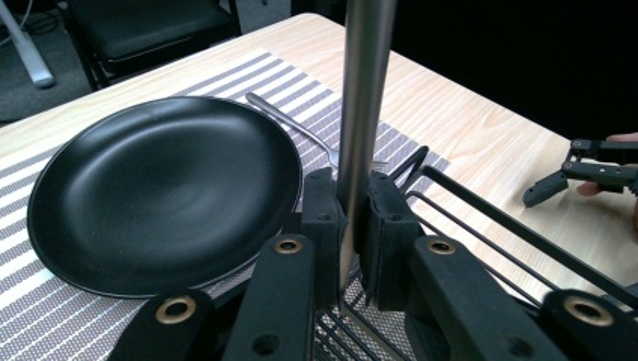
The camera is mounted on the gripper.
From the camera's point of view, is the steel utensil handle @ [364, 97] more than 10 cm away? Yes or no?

No.

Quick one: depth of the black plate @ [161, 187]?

~28.4 cm.

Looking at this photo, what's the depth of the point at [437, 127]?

~37.4 cm.

